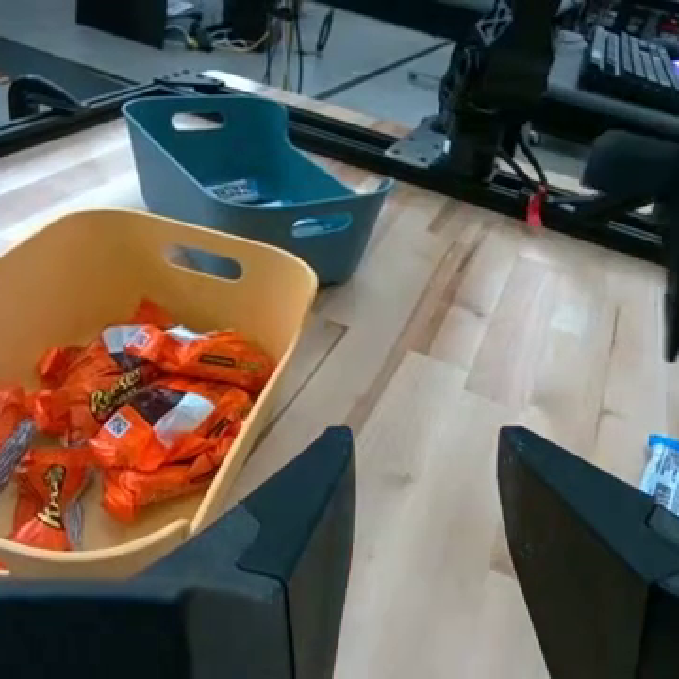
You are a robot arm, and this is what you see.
Question: Tell me the width of the orange packet @ (x=185, y=412) in the real world. Answer in a sentence.
Answer: In reality, the orange packet @ (x=185, y=412) is 3.7 cm wide.

Question: I need the length of the orange packet @ (x=185, y=412). Answer in a sentence.
Answer: Tip to tip, the orange packet @ (x=185, y=412) measures about 7.2 cm.

Question: What's the z-distance of the teal bin from the camera? Answer in a sentence.
Answer: From the viewpoint of this photo, the teal bin is 55.3 cm away.

Question: Looking at this photo, what's the depth of the orange packet @ (x=185, y=412)? Answer in a sentence.
Answer: The depth of the orange packet @ (x=185, y=412) is 27.7 cm.

